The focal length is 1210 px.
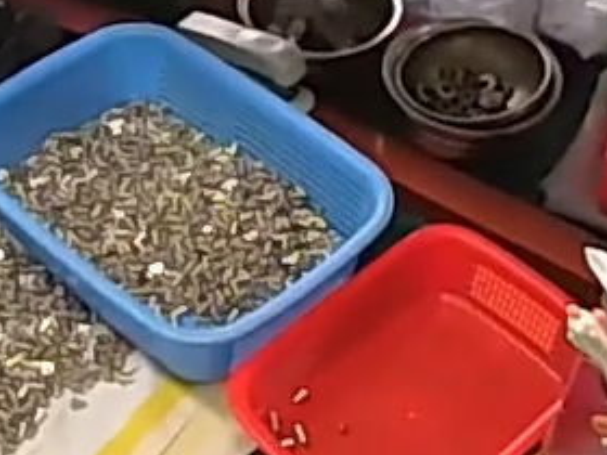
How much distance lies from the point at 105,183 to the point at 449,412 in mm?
308

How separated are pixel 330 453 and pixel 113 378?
156 millimetres

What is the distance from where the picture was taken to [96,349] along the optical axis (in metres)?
0.81

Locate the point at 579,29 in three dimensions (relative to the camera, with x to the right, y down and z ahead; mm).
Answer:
(212, -153, 953)

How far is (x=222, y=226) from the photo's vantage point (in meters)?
0.85

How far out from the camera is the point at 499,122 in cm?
92.2

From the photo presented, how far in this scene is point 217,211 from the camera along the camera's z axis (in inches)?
33.65

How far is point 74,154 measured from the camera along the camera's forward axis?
0.93 meters

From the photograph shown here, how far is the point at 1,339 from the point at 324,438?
0.22 m

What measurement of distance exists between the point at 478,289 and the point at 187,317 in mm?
198

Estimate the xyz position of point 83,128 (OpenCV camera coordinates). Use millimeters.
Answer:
(-174, -78, 948)

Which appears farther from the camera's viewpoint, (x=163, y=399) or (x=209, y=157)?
(x=209, y=157)

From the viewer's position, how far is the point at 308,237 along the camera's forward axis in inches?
34.27

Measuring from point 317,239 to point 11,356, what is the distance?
231mm

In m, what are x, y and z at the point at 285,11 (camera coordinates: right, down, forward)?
(-0.016, -0.181, 1.019)

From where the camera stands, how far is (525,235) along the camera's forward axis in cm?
88.1

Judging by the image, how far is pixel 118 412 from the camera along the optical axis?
2.559 ft

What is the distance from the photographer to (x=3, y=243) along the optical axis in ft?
2.83

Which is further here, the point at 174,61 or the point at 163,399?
the point at 174,61

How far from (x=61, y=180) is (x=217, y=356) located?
20.9cm
